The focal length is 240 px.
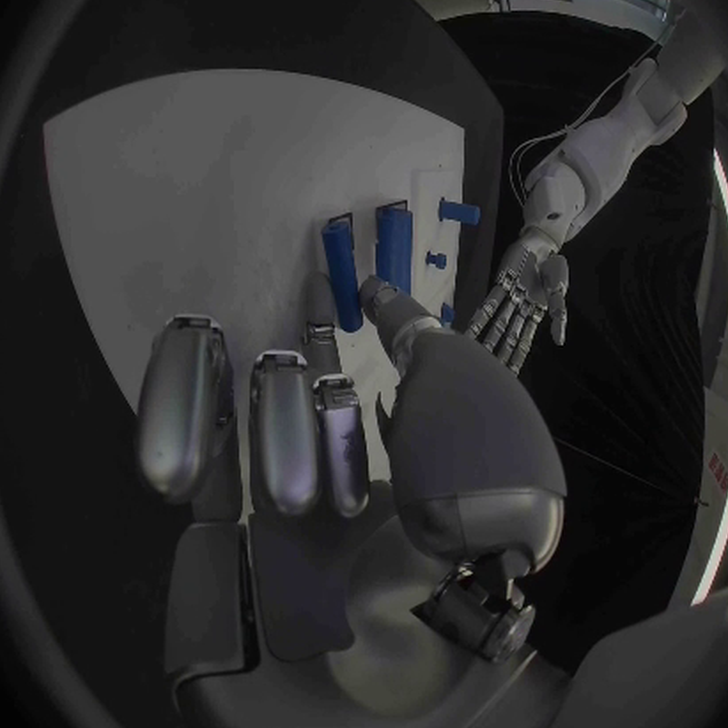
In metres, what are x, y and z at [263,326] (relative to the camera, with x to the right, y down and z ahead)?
(-0.059, -0.017, 0.133)

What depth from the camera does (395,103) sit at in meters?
0.157

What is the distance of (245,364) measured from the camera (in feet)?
0.425

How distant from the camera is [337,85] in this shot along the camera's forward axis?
0.114 meters

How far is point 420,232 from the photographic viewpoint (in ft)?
0.793

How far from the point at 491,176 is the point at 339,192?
0.504m

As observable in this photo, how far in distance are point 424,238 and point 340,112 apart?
156 millimetres

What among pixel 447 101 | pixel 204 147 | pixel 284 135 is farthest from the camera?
pixel 447 101

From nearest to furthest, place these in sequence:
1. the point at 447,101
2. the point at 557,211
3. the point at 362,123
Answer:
1. the point at 362,123
2. the point at 447,101
3. the point at 557,211

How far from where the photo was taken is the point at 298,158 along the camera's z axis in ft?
0.377

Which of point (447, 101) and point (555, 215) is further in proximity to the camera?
point (555, 215)

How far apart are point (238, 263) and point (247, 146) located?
0.049 m

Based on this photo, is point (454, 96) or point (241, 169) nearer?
point (241, 169)

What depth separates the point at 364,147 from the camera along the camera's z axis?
149mm

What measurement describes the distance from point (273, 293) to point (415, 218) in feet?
0.549

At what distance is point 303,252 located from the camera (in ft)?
0.458

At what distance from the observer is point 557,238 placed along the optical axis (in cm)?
28.5

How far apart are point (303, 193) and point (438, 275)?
0.228 metres

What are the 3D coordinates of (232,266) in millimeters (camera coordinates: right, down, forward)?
(-68, -39, 108)

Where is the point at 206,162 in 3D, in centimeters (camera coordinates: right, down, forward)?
(-7.3, -7.3, 7.9)

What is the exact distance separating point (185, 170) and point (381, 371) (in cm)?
21.9

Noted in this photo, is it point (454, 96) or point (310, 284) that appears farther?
point (454, 96)

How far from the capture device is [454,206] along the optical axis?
231mm
